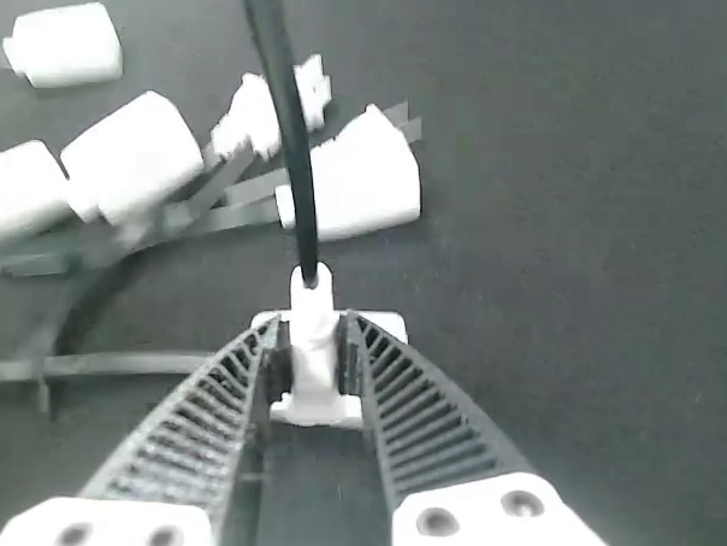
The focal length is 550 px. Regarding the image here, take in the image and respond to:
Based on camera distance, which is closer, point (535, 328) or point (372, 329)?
point (372, 329)

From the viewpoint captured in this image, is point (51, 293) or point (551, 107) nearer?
point (51, 293)

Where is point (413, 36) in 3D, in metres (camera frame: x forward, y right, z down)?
(0.294, 0.027, -0.127)

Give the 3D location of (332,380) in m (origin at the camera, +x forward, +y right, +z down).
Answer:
(0.133, -0.007, 0.026)

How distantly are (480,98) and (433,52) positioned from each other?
0.044m

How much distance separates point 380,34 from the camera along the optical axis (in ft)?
0.976

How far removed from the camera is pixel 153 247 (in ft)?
0.720

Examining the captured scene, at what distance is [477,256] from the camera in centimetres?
20.8

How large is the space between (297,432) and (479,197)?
11.8 cm

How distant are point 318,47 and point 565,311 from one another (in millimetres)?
194

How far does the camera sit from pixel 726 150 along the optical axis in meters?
0.231

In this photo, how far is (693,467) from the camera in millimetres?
161

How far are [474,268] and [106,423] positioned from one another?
0.453 ft

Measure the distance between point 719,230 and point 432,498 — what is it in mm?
185

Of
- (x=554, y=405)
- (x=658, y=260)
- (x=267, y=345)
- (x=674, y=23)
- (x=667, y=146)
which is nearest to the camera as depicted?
(x=267, y=345)

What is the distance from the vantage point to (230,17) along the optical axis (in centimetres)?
31.8

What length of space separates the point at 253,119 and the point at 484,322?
13.8 centimetres

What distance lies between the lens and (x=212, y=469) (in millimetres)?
85

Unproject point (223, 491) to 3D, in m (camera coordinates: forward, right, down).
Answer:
(0.081, -0.021, 0.032)

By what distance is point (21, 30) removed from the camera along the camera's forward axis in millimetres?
274

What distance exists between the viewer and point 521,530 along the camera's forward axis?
7.4 cm

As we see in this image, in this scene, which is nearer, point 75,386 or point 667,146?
point 75,386

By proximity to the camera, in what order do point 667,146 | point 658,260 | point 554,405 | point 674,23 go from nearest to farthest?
point 554,405 → point 658,260 → point 667,146 → point 674,23
